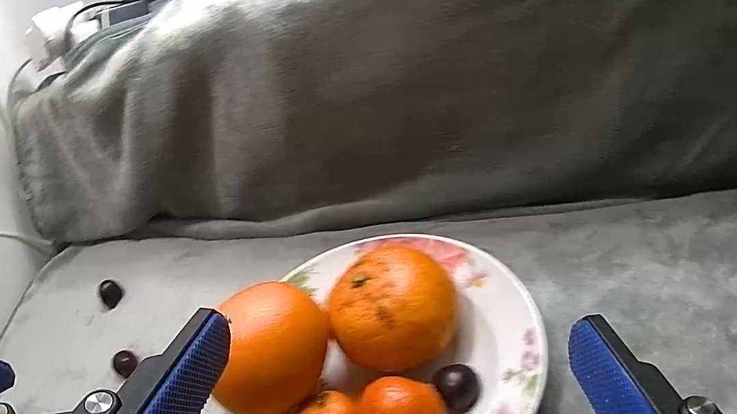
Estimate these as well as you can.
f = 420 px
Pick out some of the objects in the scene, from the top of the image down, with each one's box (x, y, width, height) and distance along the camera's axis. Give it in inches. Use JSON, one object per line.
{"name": "large orange fruit", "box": [329, 245, 128, 128], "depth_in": 7.8}
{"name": "dark purple grape", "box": [98, 279, 27, 31], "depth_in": 13.0}
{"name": "dark purple grape", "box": [112, 350, 28, 29], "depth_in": 10.2}

